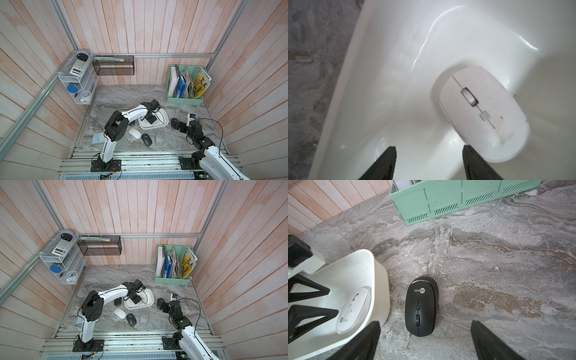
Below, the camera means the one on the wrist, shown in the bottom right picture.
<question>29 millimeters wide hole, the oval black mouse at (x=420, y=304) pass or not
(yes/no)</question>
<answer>No.</answer>
